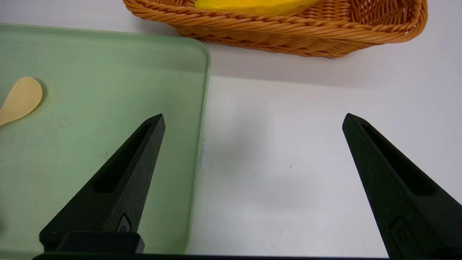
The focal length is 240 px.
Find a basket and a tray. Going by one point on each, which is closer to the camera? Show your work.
Basket: pixel (288, 33), depth: about 21.8 cm
Tray: pixel (90, 72), depth: about 29.2 cm
Comparison: 21.8 < 29.2
Closer to the camera: basket
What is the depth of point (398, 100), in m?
0.29
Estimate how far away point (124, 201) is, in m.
0.07
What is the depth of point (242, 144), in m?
0.28
